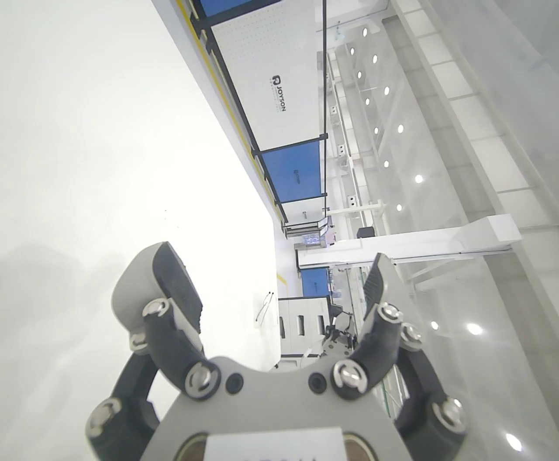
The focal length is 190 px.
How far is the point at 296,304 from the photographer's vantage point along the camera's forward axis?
1162 millimetres

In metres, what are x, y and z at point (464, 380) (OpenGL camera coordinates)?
(2.898, -2.217, -2.957)

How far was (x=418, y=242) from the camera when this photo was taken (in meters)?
2.927

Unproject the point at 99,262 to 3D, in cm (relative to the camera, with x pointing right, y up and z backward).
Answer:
(-14.4, -2.3, -16.1)

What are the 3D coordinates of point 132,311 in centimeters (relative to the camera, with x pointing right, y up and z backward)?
(-5.9, -3.2, -8.1)

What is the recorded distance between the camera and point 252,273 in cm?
57.5

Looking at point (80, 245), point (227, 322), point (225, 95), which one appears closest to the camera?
point (80, 245)

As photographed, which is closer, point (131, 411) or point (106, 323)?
point (131, 411)

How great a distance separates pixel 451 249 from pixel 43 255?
3752mm

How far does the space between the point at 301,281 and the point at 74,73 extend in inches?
147.40

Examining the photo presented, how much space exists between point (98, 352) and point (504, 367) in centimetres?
417.5

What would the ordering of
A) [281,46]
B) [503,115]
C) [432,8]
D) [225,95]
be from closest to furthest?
[281,46] → [225,95] → [503,115] → [432,8]

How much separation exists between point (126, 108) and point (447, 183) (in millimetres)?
4308

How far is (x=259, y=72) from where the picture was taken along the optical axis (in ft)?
4.777

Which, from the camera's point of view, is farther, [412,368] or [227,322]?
[227,322]

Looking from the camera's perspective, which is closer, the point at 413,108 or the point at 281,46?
the point at 281,46

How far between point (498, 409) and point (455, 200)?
288.8 cm

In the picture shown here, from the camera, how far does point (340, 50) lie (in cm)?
472.6

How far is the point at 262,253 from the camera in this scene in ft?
2.350

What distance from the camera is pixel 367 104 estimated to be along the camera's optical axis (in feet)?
15.562

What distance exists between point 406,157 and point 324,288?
3.162 meters

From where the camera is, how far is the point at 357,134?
15.836 ft

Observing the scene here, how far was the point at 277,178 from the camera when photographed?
2520 millimetres
